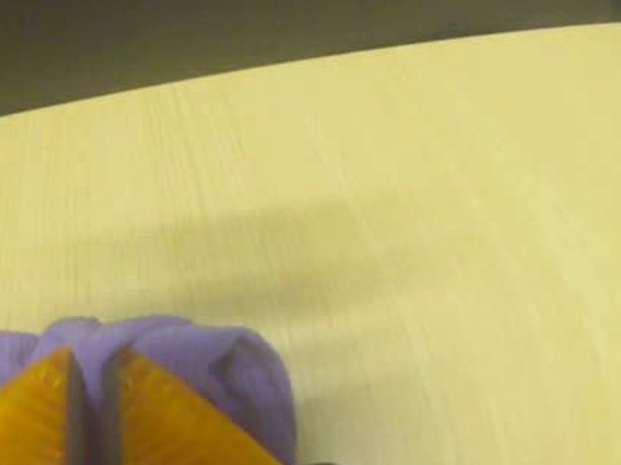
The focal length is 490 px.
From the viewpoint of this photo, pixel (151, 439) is 4 in away.
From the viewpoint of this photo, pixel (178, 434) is 4 in away.
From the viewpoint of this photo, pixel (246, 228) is 8 in away.
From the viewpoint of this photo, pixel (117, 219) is 8 in away.
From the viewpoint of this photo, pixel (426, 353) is 7 in away.
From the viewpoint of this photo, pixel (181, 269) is 7 in away.
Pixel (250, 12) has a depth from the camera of 9 in.
